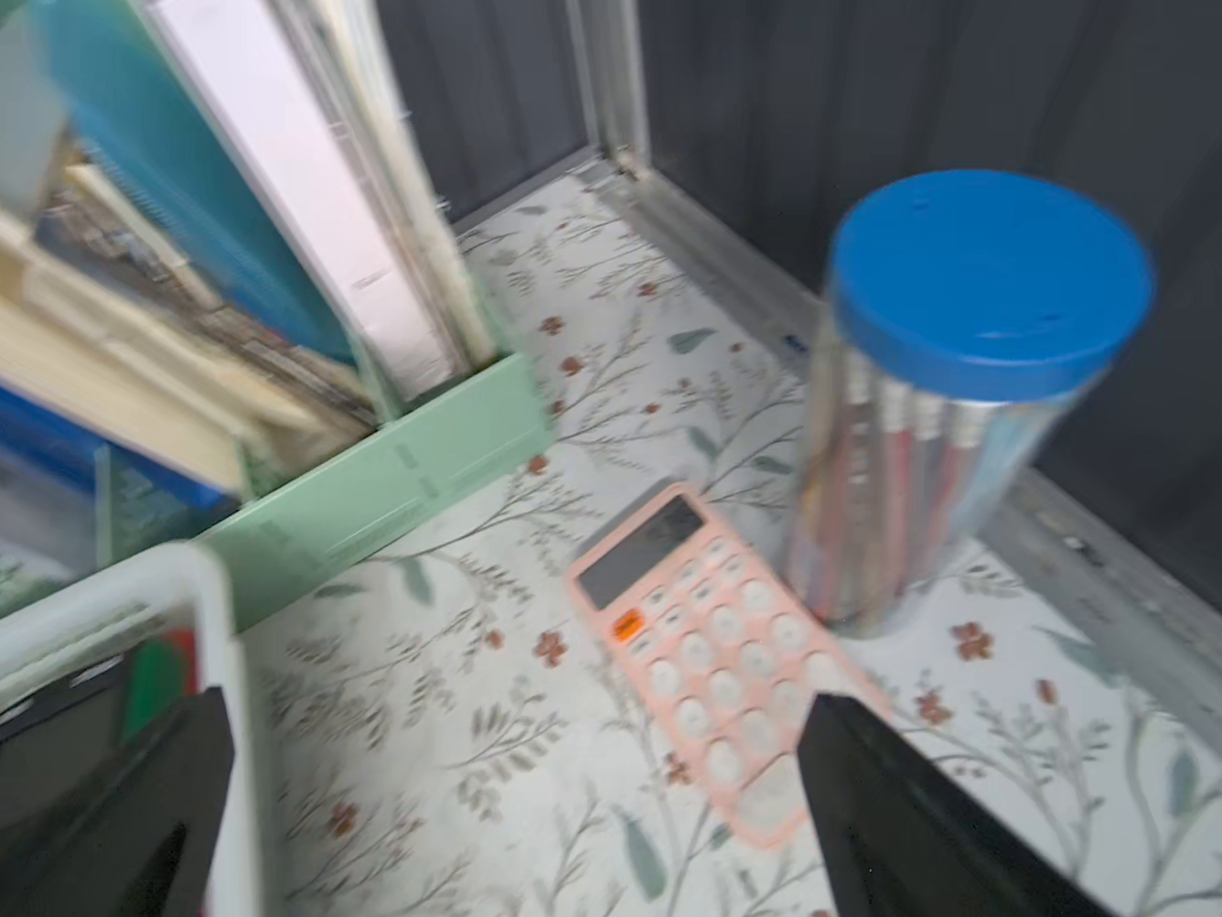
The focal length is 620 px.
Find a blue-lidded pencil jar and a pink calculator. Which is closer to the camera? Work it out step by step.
Blue-lidded pencil jar: pixel (981, 267), depth ≈ 16.2 cm
Pink calculator: pixel (706, 655), depth ≈ 30.7 cm
Depths: 16.2 < 30.7
Closer: blue-lidded pencil jar
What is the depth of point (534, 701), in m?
0.325
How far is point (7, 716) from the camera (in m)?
0.274
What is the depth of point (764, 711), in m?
0.290
